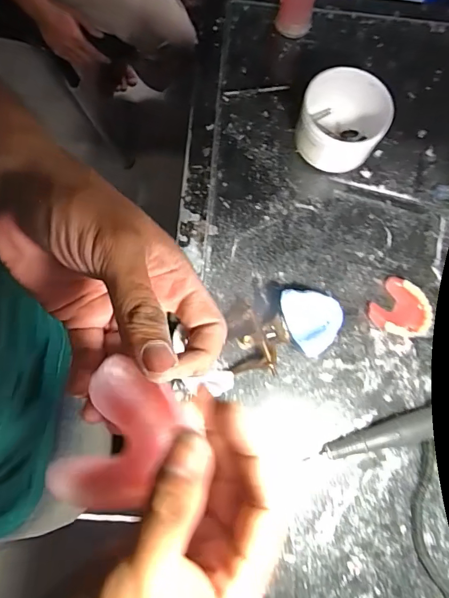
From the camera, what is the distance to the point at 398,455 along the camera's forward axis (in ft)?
1.337

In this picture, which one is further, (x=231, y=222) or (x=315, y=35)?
(x=315, y=35)

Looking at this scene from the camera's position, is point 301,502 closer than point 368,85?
Yes

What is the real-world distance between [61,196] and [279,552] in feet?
1.204

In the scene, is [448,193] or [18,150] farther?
[448,193]

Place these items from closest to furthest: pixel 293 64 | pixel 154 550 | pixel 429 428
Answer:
pixel 154 550
pixel 429 428
pixel 293 64

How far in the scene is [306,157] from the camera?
0.465 meters

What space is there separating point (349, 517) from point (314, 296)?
0.700ft

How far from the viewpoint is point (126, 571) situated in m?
0.153

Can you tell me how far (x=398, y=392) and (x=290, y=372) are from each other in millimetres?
112

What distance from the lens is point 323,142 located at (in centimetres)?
42.8

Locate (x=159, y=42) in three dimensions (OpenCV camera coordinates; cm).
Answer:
(-13.6, -53.3, 85.9)

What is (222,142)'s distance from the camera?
479mm

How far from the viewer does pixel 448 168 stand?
1.575 feet

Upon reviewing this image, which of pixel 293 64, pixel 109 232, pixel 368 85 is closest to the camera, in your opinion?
pixel 109 232

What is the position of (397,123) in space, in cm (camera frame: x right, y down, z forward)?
(20.4, -20.8, 48.9)

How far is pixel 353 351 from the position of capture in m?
0.428

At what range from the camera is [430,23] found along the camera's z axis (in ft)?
1.710

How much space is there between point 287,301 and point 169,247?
0.204 meters

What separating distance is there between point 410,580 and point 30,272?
1.391ft

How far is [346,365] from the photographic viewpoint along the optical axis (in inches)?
16.76

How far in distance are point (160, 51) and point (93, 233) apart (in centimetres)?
84.4

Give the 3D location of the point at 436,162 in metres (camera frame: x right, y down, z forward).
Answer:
(0.246, -0.159, 0.480)
